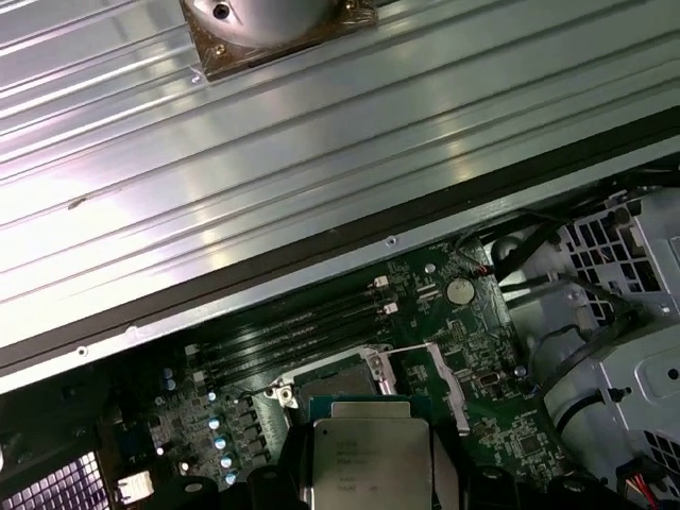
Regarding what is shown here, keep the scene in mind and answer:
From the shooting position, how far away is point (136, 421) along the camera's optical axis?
317 millimetres

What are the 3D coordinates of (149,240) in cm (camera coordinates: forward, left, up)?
(36.6, 16.5, 1.8)

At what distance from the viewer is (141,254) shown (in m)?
0.36

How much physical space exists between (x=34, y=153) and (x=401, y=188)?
0.33m

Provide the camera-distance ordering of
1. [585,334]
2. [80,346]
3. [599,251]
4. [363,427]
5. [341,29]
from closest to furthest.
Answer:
[363,427] < [80,346] < [599,251] < [585,334] < [341,29]

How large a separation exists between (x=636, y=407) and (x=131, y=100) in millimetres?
444

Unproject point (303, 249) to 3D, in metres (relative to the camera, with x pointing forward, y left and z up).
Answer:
(0.176, 0.015, 0.005)

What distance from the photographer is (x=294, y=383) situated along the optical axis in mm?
315

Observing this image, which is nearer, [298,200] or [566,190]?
[566,190]

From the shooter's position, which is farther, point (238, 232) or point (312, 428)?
point (238, 232)

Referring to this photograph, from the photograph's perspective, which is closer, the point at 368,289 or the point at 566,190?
the point at 566,190

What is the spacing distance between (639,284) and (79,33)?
50.1cm

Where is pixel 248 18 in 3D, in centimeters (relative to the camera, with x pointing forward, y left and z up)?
(33.9, 7.3, 19.7)

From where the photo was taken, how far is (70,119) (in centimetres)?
37.9

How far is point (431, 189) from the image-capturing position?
1.178ft

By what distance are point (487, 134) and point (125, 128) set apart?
1.048ft

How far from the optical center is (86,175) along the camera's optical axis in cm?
37.4

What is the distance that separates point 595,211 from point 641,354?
99 millimetres

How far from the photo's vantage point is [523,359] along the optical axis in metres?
0.31

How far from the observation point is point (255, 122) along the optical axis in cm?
37.0

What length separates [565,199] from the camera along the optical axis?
1.035ft

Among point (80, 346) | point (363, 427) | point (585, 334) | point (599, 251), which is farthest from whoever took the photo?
point (585, 334)

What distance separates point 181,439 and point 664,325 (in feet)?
1.08
